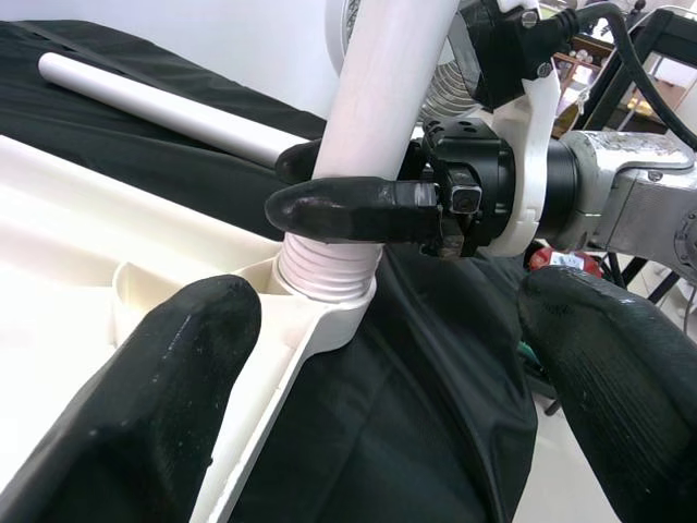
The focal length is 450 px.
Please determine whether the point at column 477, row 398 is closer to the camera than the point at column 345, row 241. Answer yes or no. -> no
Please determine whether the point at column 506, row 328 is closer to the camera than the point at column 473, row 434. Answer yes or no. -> no
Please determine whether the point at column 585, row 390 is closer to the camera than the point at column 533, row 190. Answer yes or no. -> yes
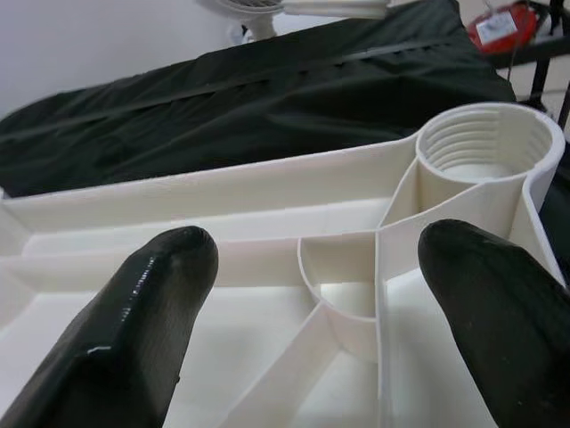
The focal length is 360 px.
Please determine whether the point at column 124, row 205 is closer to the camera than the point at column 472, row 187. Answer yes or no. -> no
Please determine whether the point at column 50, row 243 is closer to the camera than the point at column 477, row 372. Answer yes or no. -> no
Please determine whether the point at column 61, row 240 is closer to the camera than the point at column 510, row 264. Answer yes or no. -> no
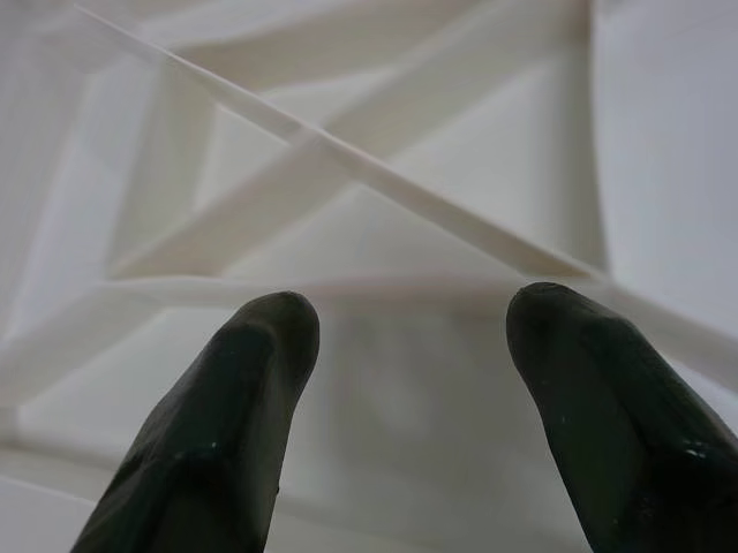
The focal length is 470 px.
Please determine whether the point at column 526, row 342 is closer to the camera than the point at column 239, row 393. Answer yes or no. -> no
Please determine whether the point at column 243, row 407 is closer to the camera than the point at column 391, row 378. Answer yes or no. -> yes
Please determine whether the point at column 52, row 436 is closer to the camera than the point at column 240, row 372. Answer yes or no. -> no
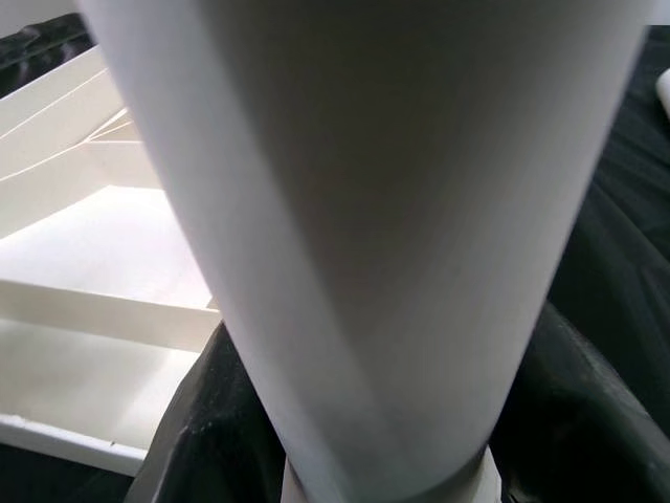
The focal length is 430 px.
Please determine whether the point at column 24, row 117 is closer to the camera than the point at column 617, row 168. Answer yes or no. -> no
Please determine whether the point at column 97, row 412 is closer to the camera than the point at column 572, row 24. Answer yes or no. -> no
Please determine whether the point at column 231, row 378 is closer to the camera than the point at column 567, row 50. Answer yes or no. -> no
